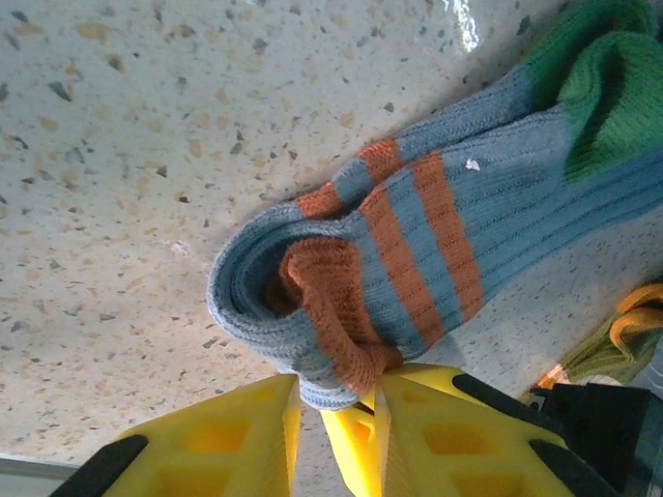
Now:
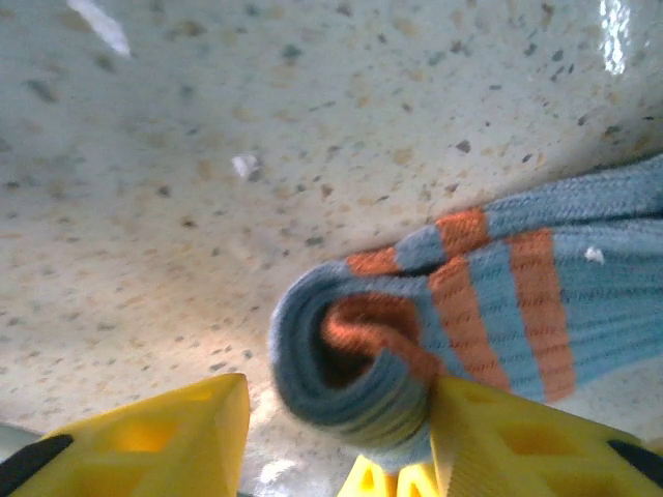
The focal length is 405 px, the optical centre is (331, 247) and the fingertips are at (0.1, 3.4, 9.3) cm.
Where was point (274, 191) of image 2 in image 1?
[252, 160]
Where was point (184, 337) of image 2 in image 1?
[179, 316]
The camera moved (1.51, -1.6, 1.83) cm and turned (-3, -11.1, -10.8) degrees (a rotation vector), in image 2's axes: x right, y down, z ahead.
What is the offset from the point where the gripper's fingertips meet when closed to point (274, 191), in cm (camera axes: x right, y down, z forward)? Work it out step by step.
Match in image 1: (252, 160)
Lens distortion: small
With the camera's turn undone = (252, 160) rotated by (3, 11.1, 10.8) degrees = (350, 133)
Shift in x = 350 - 274 = 76 px
Pixels from centre = 350 - 331 = 19 px
Depth = (focal length * move right - pixels from centre * move ahead) / shift = (405 * 1.51 - 19 * 1.83) / 76 = (611.55 - 34.77) / 76 = 576.78 / 76 = 7.6 cm
Right of the camera = (x - centre x) * depth / focal length = (274 - 331) * 7.6 / 405 = -1.1 cm
Down from the camera = (y - centre y) * depth / focal length = (191 - 247) * 7.6 / 405 = -1.1 cm
From the fingertips = (right, down, depth) - fingertips = (-1.1, -1.1, 7.6) - (0.1, 3.4, 9.3) = (-1.2, -4.5, -1.7) cm
Is that point where the fingertips would close? no
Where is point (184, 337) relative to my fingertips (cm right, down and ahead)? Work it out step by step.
Match in image 1: (179, 316)
Lens distortion: small
With the camera's turn undone = (179, 316) rotated by (3, 11.1, 10.8) degrees = (256, 271)
Shift in x = 256 - 184 = 72 px
Pixels from centre = 256 - 331 = -75 px
Depth = (focal length * move right - pixels from centre * move ahead) / shift = (405 * 1.51 - (-75) * 1.83) / 72 = (611.55 - (-137.25)) / 72 = 748.8 / 72 = 10.4 cm
Right of the camera = (x - centre x) * depth / focal length = (184 - 331) * 10.4 / 405 = -3.8 cm
Down from the camera = (y - centre y) * depth / focal length = (337 - 247) * 10.4 / 405 = 2.3 cm
From the fingertips = (right, down, depth) - fingertips = (-3.8, 2.3, 10.4) - (0.1, 3.4, 9.3) = (-3.9, -1.1, 1.1) cm
Is that point where the fingertips would close? maybe
